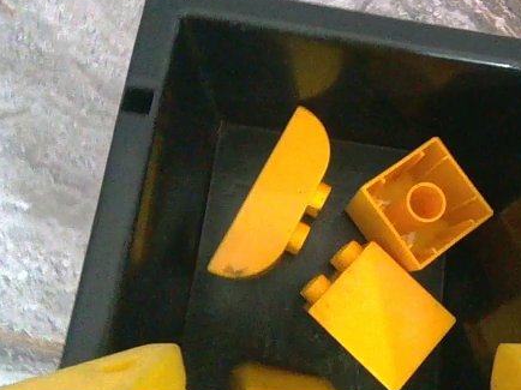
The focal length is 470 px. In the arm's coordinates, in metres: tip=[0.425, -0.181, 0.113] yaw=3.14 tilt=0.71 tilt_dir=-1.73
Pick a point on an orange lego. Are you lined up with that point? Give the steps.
Orange lego: pixel (375, 307)
Going straight down, the gripper lands at: (307, 344)
Offset right in the picture ≈ 0.020 m
Offset up in the picture ≈ 0.012 m
Picture right, in the arm's axes = (cos(yaw), sin(yaw)) = (cos(3.14), sin(3.14)) = (-1.000, 0.002)
Picture up, in the arm's axes = (-sin(yaw), cos(yaw)) = (-0.002, -1.000)
Move = offset right × picture right + offset up × picture up = 0.020 × (-1.000, 0.002) + 0.012 × (-0.002, -1.000) = (-0.020, -0.012) m
New position = tip + move = (0.425, -0.181) + (-0.020, -0.012) = (0.405, -0.193) m
Length of the move = √((-0.020)² + (-0.012)²) = 0.023 m
Lined up (within 0.02 m)? 0.023 ≥ 0.02, so no
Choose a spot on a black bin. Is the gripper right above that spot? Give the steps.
Black bin: pixel (214, 85)
Going straight down, the gripper lands at: (307, 344)
Offset right in the picture ≈ -0.034 m
Offset up in the picture ≈ 0.085 m
Picture right, in the arm's axes = (cos(yaw), sin(yaw)) = (cos(3.14), sin(3.14)) = (-1.000, 0.002)
Picture up, in the arm's axes = (-sin(yaw), cos(yaw)) = (-0.002, -1.000)
Move = offset right × picture right + offset up × picture up = -0.034 × (-1.000, 0.002) + 0.085 × (-0.002, -1.000) = (0.034, -0.085) m
New position = tip + move = (0.425, -0.181) + (0.034, -0.085) = (0.459, -0.266) m
Length of the move = √(0.034² + (-0.085)²) = 0.092 m
Lined up (within 0.02 m)? 0.092 ≥ 0.02, so no
